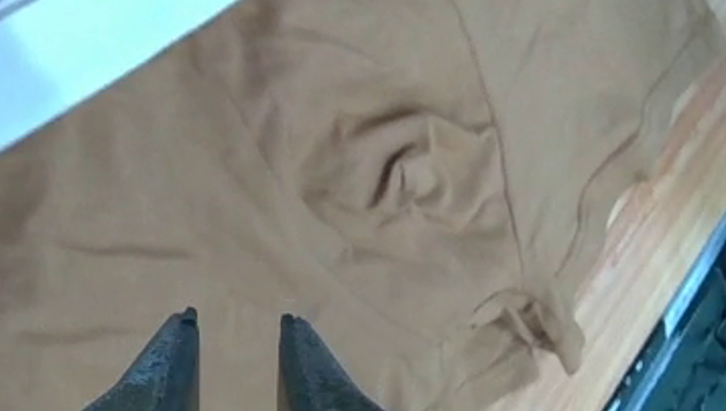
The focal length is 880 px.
> i need the depth for the spot at pixel column 356, row 224
about 29.5 centimeters
> Estimate depth: the spot at pixel column 438, row 204.
about 31.9 centimeters
> how far the spot at pixel column 539, row 45 from the spot at pixel column 356, row 224
about 10.9 centimeters
> is the spot at pixel column 393, row 318 more distant from the lens than the spot at pixel column 230, row 214
Write 1 for yes and 0 for no.
1
> Say the depth of the spot at pixel column 556, row 104.
about 35.8 centimeters
> Verify: the spot at pixel column 346, row 186 has smaller depth from the camera than the spot at pixel column 539, row 45. Write 1 for yes and 0 for no.
1
